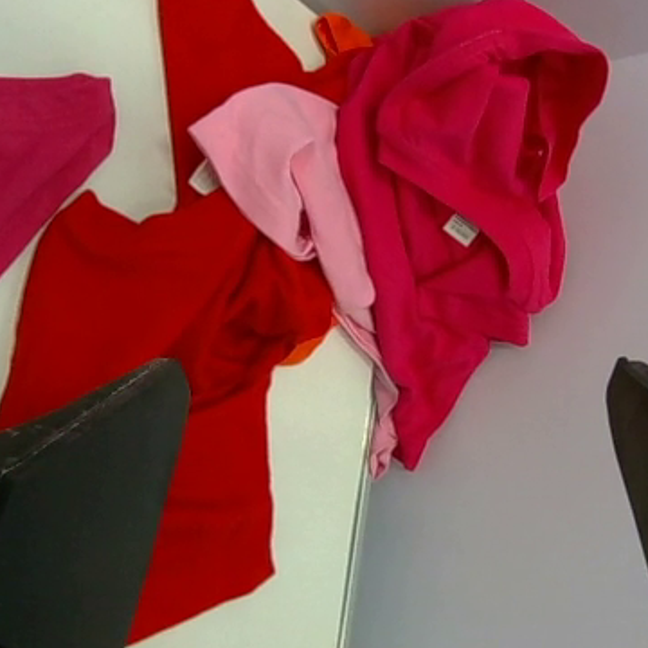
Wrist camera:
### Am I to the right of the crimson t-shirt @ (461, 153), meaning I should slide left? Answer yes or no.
no

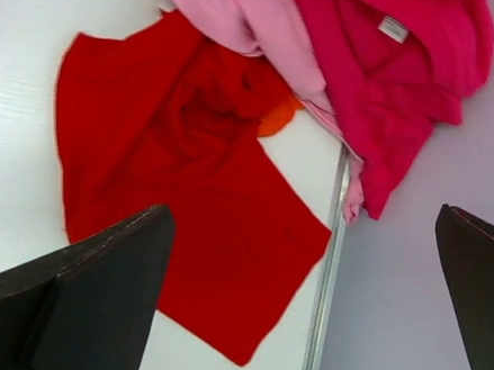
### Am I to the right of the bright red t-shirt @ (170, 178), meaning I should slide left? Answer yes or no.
yes

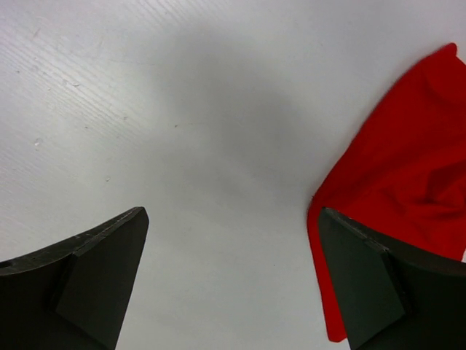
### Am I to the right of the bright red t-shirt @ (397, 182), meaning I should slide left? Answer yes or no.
no

